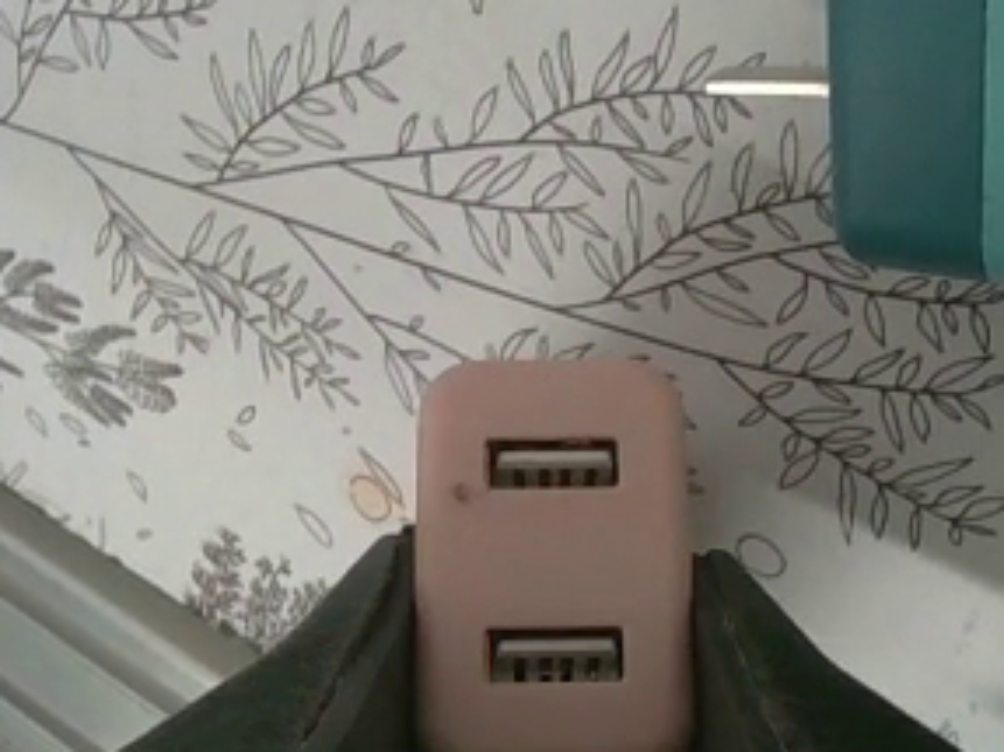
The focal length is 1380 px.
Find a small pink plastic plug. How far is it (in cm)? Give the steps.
Location: (550, 617)
Edge pixels: (418, 578), (690, 578)
Size in pixels = 690 - 418 = 272 px
Real size ≈ 2.6 cm
Depth = focal length * real size / size in pixels = 1380 * 2.6 / 272 = 13.2 cm
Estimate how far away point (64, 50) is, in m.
0.200
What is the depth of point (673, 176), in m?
0.154
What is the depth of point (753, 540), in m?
0.168
